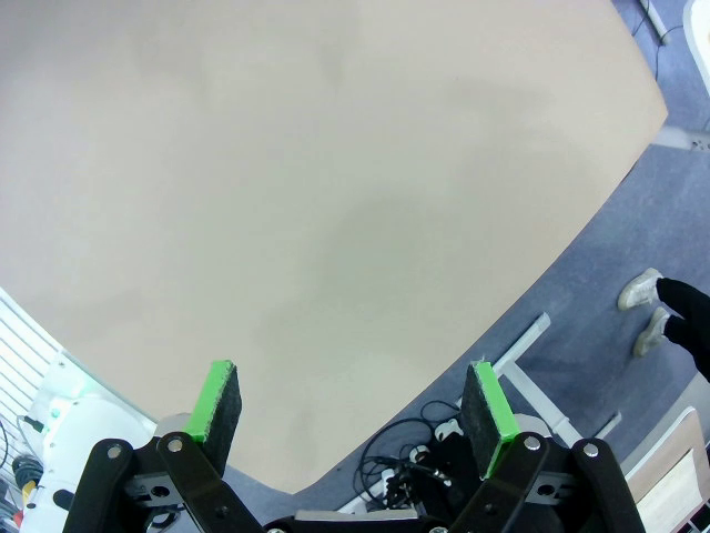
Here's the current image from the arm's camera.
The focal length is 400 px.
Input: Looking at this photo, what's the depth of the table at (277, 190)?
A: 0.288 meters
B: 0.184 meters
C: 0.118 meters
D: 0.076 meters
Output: A: 0.288 meters
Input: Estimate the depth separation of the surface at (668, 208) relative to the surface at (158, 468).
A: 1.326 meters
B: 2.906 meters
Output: A: 1.326 meters
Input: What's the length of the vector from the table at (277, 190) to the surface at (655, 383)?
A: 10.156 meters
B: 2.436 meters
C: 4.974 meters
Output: B: 2.436 meters
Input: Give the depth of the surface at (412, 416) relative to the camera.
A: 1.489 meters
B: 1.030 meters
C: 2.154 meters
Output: A: 1.489 meters
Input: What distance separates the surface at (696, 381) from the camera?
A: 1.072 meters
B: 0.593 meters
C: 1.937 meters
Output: C: 1.937 meters
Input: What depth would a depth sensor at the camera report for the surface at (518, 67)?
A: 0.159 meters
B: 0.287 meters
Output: B: 0.287 meters
